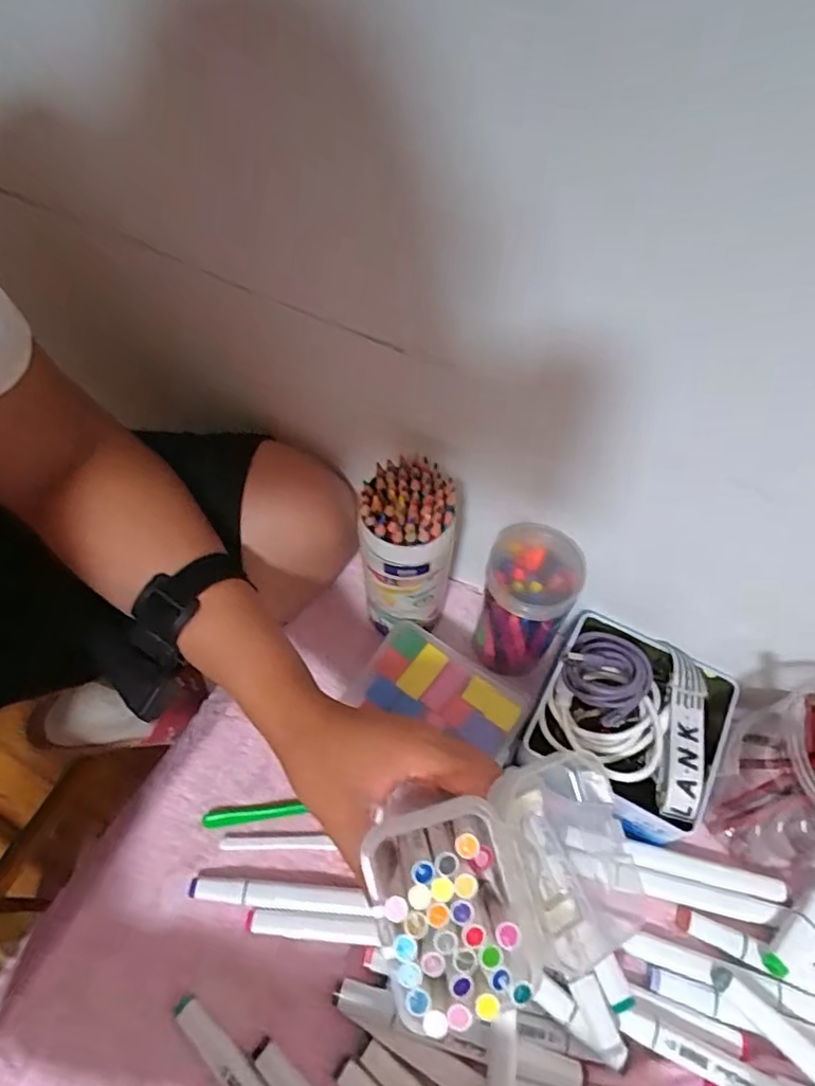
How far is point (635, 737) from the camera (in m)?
0.393
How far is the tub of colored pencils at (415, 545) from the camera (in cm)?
42.6
